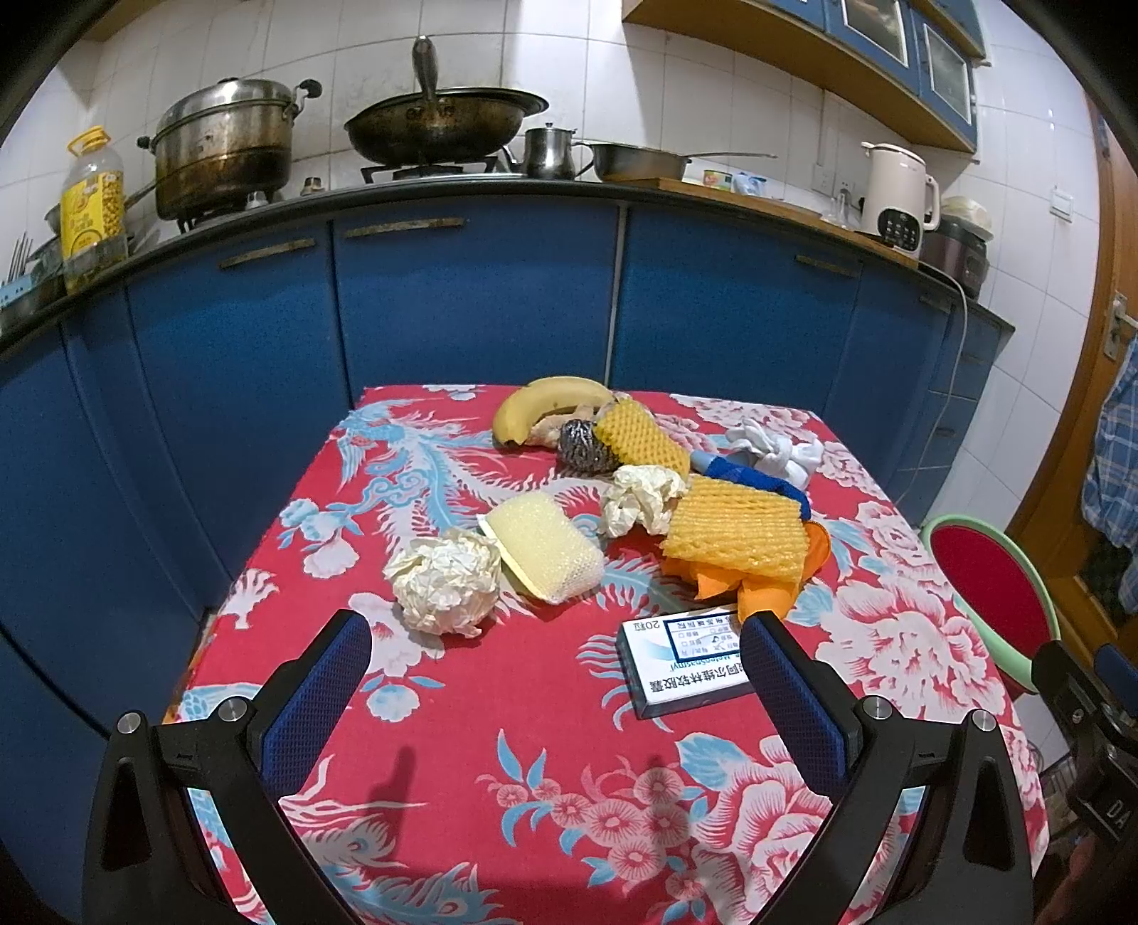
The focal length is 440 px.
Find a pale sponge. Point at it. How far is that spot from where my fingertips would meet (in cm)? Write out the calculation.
Where the fingertips would meet: pixel (558, 601), depth ≈ 13.1 cm
Pale sponge: pixel (543, 546), depth ≈ 26.3 cm
Ahead = object depth - fingertip depth = 26.3 - 13.1 = 13.2 cm
Right of the fingertips ≈ -0.9 cm
Down from the fingertips ≈ 0.1 cm
Distance = √(ahead² + right² + down²) = √(13.2² + (-0.9)² + 0.1²) = 13.2 cm
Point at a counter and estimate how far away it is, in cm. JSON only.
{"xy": [497, 768], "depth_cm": 16.9}
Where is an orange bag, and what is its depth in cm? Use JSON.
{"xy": [765, 586], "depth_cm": 20.9}
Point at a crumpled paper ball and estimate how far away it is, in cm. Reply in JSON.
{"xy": [442, 583], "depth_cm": 20.2}
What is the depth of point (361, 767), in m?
0.16
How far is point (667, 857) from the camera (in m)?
0.13
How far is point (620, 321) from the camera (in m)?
0.59
